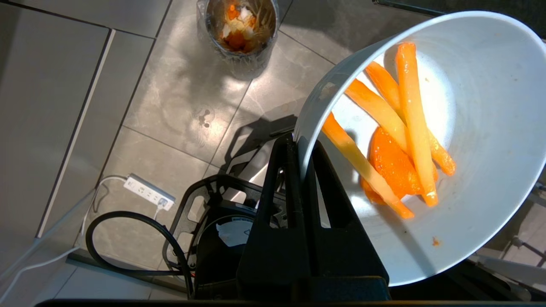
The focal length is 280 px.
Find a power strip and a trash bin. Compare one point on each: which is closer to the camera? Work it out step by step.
Power strip: pixel (149, 193), depth: about 115.9 cm
Trash bin: pixel (241, 29), depth: about 90.2 cm
Comparison: 90.2 < 115.9
Closer to the camera: trash bin
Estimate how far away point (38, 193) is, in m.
0.616
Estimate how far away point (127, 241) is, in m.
1.258
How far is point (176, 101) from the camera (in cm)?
107.7
